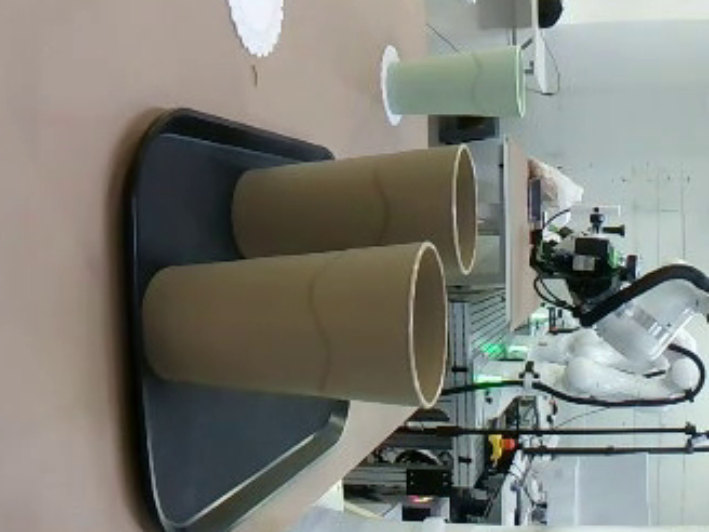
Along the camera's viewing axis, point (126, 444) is 0.4 m out.
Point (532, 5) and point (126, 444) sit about 3.6 m from each other.
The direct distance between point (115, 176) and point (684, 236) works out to 4.6 m.
